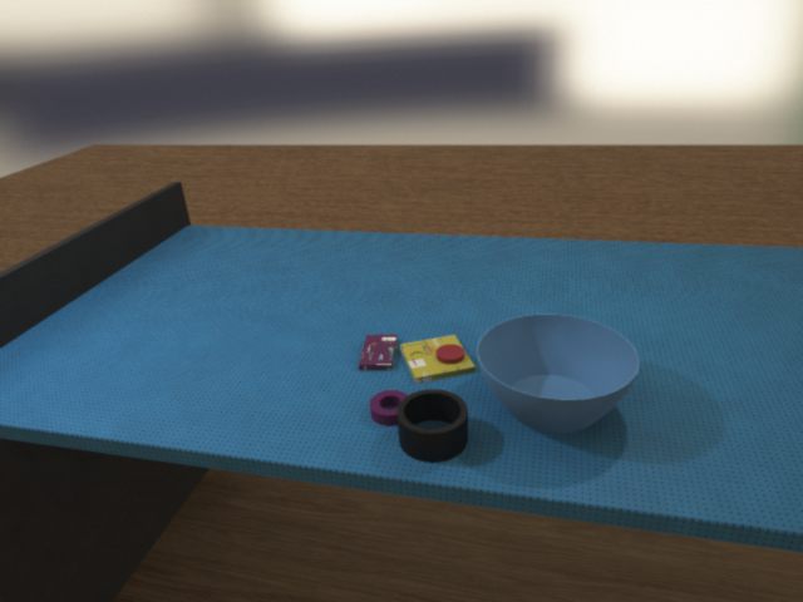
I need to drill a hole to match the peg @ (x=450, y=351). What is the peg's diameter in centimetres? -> 4.6
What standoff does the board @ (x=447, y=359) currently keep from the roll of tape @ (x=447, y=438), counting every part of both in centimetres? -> 8.3
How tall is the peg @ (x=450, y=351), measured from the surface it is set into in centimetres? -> 0.9
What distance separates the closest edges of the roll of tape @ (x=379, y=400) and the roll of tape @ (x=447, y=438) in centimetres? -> 0.7
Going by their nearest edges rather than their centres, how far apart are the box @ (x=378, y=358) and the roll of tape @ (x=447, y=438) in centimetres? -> 13.0
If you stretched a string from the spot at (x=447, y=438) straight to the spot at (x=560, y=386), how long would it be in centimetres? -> 22.7
